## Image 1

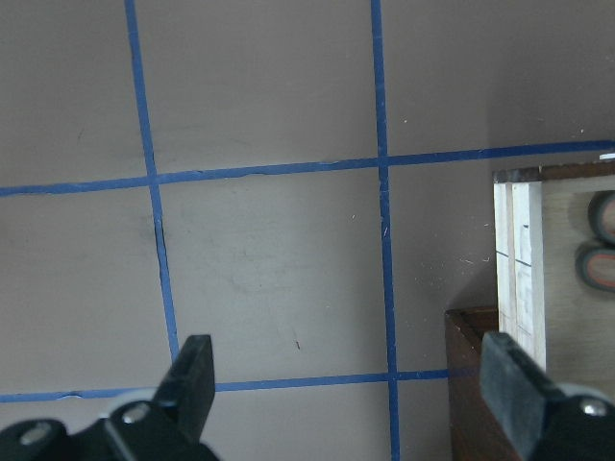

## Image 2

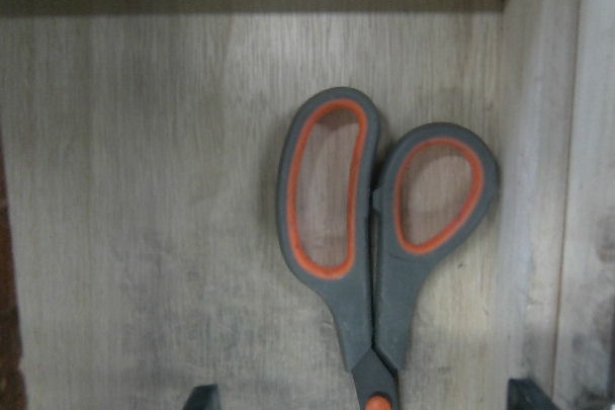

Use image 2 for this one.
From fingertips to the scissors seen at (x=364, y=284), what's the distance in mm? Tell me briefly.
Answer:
The gap from the gripper tips to the scissors seen at (x=364, y=284) is around 37 mm.
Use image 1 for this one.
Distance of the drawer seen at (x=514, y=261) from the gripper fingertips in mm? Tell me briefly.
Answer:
The drawer seen at (x=514, y=261) is located 210 mm from the end effector's fingertips.
